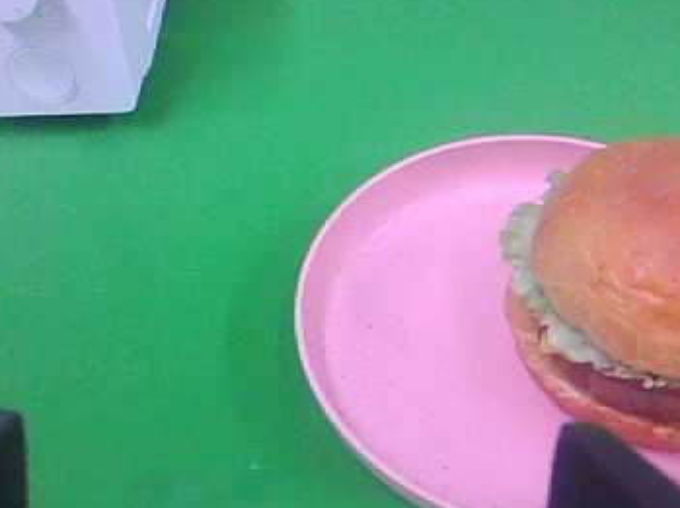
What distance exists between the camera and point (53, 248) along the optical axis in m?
0.479

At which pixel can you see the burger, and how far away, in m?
(669, 287), 0.340 m

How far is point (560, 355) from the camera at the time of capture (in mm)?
375

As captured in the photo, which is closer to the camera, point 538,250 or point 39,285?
point 538,250

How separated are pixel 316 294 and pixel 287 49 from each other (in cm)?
20.5

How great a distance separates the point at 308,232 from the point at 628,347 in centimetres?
18.1

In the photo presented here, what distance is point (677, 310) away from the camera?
34.0 cm

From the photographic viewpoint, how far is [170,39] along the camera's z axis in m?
0.591

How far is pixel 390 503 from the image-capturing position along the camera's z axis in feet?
1.264

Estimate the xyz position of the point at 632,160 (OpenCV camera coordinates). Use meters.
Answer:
(0.108, -0.035, 0.366)

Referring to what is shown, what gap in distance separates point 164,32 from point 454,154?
0.729 ft

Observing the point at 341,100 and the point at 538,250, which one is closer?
the point at 538,250

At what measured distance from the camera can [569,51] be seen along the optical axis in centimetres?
57.1

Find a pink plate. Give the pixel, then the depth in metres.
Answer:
(423, 326), 0.437 metres

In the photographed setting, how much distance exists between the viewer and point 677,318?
34.1 cm

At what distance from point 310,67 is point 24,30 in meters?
0.167

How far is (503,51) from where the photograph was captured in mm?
574

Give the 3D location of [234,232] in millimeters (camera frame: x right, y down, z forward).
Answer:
(-52, -11, 483)
